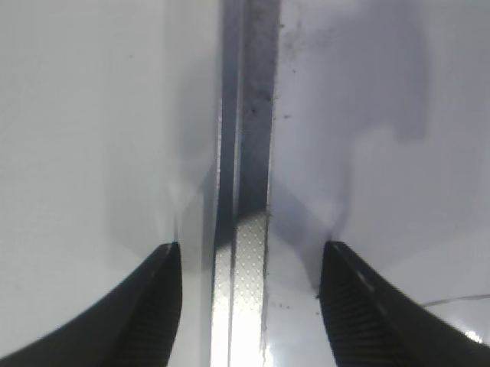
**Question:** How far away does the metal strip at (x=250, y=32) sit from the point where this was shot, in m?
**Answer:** 0.114

